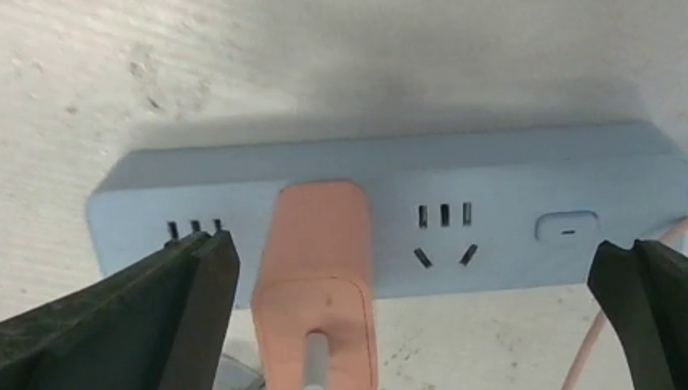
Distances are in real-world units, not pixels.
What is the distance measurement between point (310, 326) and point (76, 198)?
10.4 centimetres

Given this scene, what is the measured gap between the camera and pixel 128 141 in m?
0.221

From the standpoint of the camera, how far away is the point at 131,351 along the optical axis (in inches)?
4.16

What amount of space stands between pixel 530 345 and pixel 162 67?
16.2 cm

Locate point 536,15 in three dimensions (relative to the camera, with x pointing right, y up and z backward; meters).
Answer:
(0.056, 0.052, -0.198)

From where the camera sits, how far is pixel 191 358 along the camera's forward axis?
5.16 inches

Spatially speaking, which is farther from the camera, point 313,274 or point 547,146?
point 547,146

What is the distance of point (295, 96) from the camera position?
21.2cm

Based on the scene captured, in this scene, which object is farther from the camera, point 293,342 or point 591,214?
point 591,214

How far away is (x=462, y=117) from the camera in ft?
0.704

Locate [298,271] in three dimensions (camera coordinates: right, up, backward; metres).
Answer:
(-0.010, -0.017, -0.163)

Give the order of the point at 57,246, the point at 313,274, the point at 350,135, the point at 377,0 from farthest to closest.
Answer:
1. the point at 57,246
2. the point at 350,135
3. the point at 377,0
4. the point at 313,274

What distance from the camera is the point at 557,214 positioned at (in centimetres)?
20.0

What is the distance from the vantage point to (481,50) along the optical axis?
20.4cm

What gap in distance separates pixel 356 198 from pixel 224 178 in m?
0.039

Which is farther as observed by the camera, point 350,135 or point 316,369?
point 350,135

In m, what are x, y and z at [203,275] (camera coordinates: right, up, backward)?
(-0.025, -0.015, -0.135)

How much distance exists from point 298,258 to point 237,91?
0.068 metres

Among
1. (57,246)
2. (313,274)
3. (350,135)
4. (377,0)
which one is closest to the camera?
(313,274)

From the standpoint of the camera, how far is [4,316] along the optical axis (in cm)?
25.6

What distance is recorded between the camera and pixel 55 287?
24.9 centimetres

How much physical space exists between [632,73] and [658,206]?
4.2 centimetres

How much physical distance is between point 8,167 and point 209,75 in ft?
0.228
